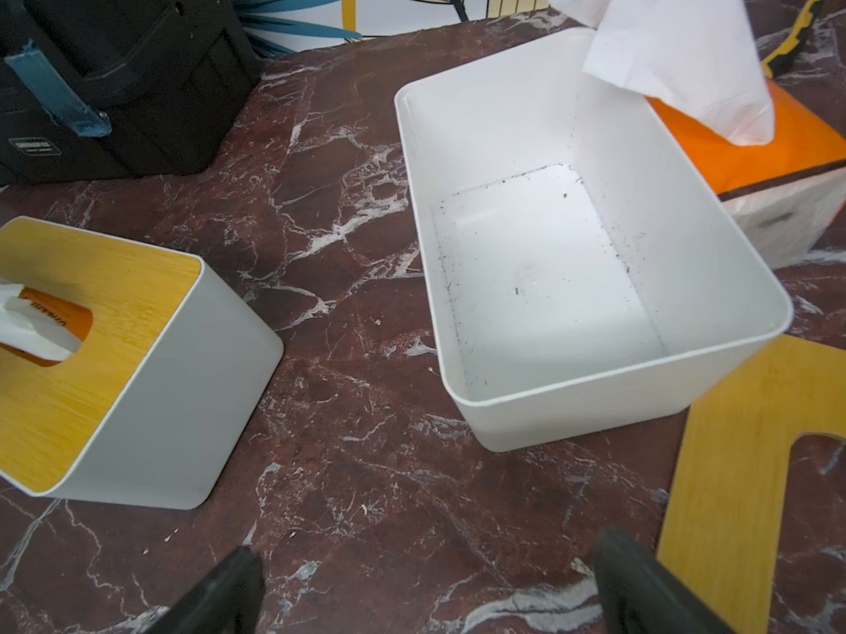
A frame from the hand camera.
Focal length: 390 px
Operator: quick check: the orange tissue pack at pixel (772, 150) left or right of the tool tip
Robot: Right.
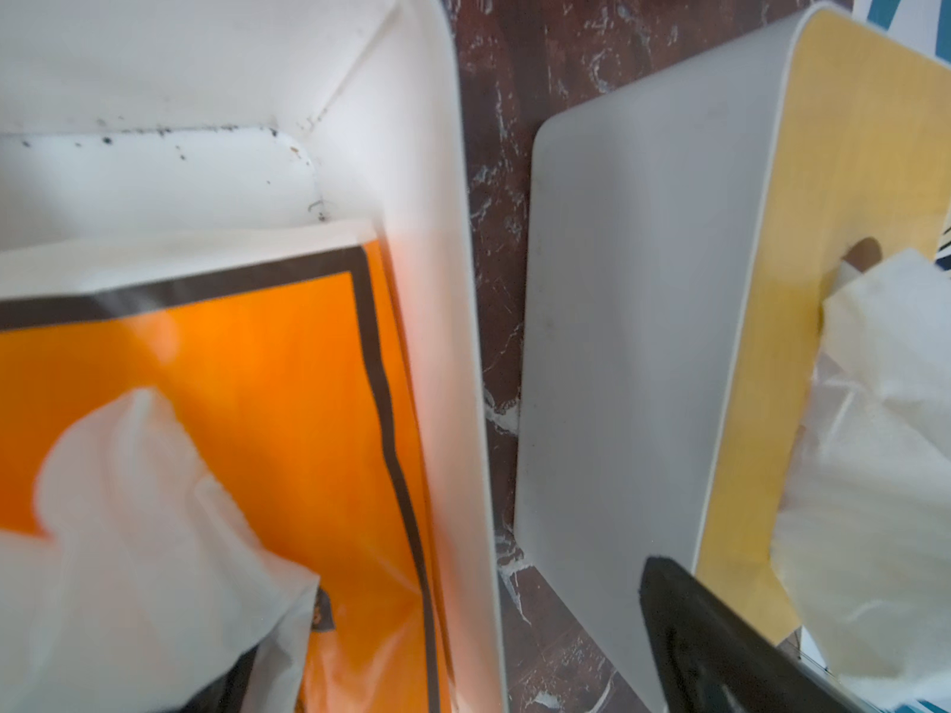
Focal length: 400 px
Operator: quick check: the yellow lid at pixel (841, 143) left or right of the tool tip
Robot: Right.
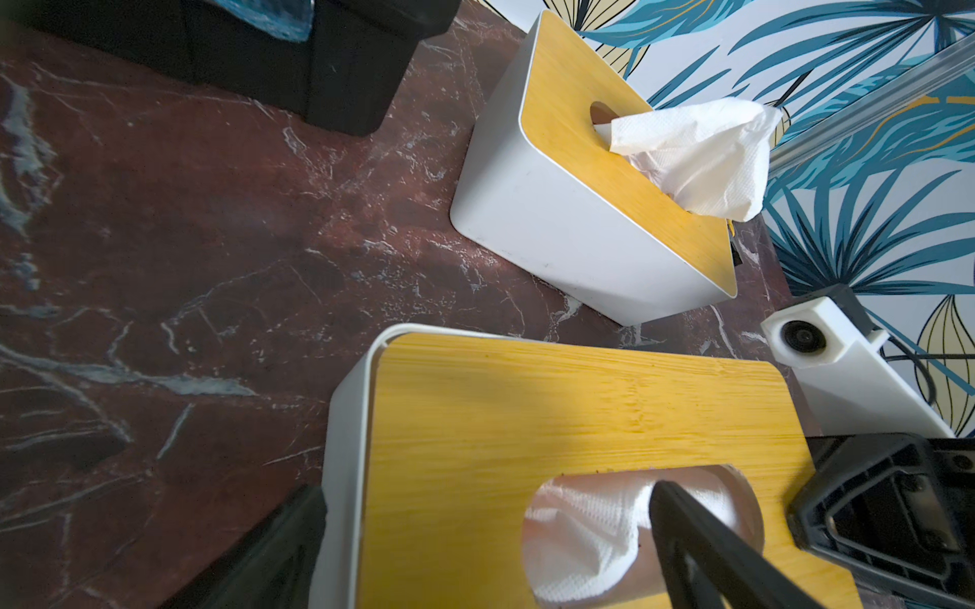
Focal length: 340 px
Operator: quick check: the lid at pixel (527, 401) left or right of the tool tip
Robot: Right.
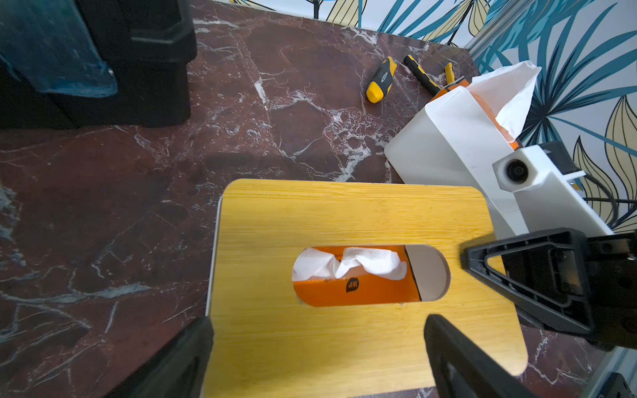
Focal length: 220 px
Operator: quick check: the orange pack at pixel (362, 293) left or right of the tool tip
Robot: Right.
